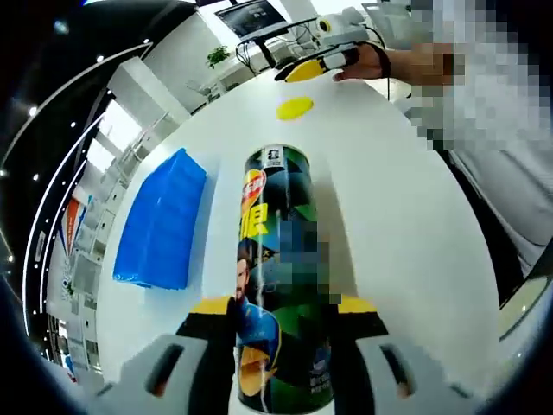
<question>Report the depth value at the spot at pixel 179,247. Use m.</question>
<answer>0.220 meters</answer>
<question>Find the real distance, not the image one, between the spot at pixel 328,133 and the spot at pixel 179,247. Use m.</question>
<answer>0.263 meters</answer>
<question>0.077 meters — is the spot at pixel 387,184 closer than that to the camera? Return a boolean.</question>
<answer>false</answer>
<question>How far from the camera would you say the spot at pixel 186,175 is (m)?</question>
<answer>0.266 meters</answer>
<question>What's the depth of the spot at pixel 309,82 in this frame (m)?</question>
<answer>0.356 meters</answer>
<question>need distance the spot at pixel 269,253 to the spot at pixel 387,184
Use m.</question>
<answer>0.139 meters</answer>
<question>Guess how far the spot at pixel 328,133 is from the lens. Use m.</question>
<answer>0.235 meters</answer>
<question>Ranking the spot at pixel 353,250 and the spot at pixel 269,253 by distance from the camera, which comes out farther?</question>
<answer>the spot at pixel 353,250</answer>
